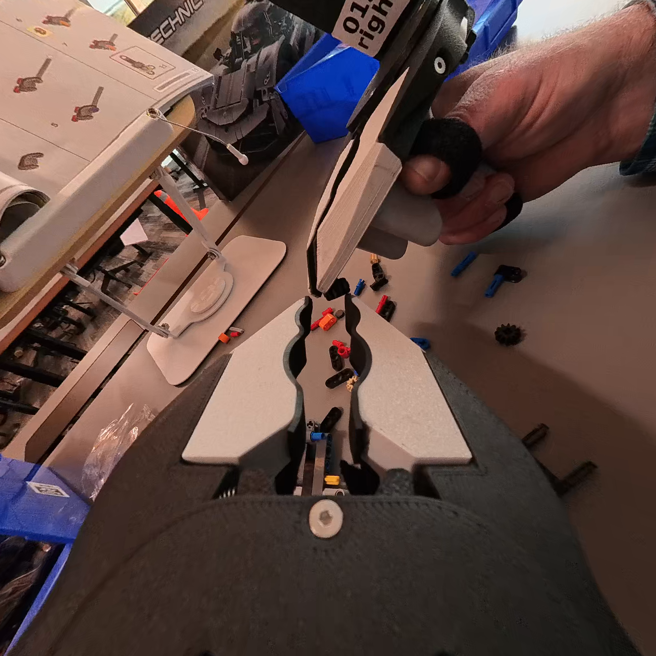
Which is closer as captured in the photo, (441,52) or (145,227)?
(441,52)

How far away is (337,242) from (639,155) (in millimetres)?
183

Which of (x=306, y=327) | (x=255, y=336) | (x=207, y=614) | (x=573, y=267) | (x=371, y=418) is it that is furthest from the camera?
(x=573, y=267)

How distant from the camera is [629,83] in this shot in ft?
0.448

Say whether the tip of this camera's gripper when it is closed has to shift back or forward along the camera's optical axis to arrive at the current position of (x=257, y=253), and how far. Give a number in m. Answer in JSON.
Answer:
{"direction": "forward", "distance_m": 0.241}

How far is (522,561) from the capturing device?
0.145 feet

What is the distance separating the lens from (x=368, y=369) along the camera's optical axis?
8.8 cm

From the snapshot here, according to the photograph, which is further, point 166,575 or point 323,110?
point 323,110

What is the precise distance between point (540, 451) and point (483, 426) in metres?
0.099

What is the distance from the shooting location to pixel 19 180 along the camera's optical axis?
0.757 feet

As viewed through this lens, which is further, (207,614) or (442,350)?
(442,350)

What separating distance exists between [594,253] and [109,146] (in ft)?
1.275

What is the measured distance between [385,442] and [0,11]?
0.535 meters

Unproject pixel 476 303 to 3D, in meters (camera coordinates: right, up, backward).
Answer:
(0.104, 0.017, -0.193)

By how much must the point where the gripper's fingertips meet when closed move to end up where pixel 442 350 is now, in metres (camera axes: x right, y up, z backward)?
(0.078, -0.031, -0.036)

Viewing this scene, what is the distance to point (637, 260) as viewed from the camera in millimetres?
157

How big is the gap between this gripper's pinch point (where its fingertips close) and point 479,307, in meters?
0.111

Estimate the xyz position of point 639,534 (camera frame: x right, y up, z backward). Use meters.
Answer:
(0.123, -0.081, -0.108)

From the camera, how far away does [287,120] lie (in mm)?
565

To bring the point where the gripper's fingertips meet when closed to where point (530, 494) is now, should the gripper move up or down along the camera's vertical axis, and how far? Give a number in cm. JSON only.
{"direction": "down", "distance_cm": 5.0}

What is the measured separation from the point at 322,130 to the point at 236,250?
10.12 inches

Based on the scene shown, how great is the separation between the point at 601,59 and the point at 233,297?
0.353 meters

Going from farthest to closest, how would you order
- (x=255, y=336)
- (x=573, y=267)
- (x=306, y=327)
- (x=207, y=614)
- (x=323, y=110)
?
(x=323, y=110)
(x=573, y=267)
(x=306, y=327)
(x=255, y=336)
(x=207, y=614)

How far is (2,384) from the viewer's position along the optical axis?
3449mm

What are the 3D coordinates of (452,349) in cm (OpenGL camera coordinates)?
(8.3, -1.4, -18.4)

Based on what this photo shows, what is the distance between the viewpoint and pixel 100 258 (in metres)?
1.917

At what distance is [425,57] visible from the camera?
10.6 cm
